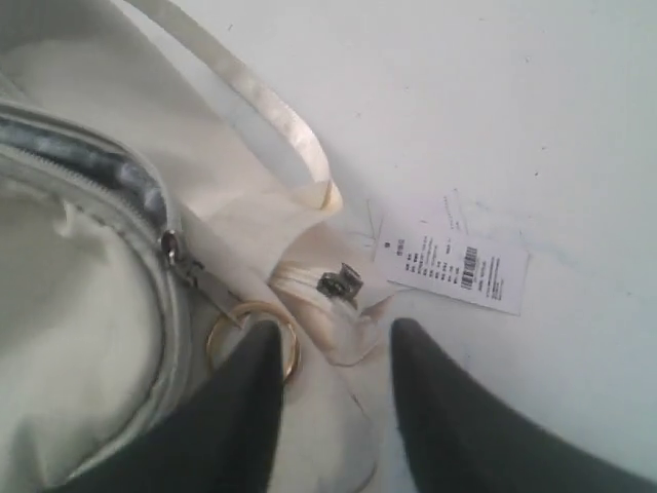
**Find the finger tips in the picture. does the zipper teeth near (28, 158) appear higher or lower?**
higher

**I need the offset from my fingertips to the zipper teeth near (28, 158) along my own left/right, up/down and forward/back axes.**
left 9.3 centimetres, up 3.8 centimetres, forward 5.4 centimetres

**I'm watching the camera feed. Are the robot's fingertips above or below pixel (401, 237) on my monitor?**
below

